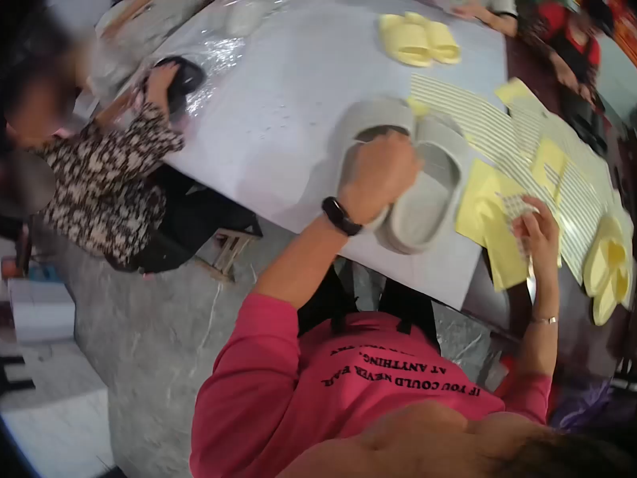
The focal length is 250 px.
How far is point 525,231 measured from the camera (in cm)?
28.7

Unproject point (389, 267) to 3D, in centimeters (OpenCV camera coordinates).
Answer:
(10.4, 4.2, 34.8)

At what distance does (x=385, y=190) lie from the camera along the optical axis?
0.950ft

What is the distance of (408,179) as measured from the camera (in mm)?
311

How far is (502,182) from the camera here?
347 millimetres

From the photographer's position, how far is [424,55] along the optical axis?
0.394m

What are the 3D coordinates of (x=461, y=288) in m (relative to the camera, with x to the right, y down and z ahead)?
(0.222, 0.077, 0.330)

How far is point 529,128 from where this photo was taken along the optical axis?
14.44 inches

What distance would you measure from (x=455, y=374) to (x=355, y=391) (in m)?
0.139

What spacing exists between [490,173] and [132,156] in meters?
0.642

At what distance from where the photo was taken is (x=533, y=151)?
35.6 cm

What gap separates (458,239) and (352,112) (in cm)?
27.8

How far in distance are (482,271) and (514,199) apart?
158mm

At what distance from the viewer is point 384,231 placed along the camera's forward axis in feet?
1.146

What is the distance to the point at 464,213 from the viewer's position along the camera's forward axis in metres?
0.345

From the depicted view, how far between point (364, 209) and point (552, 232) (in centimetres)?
30.0

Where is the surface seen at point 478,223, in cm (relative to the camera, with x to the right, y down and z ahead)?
(26.1, -2.7, 33.8)
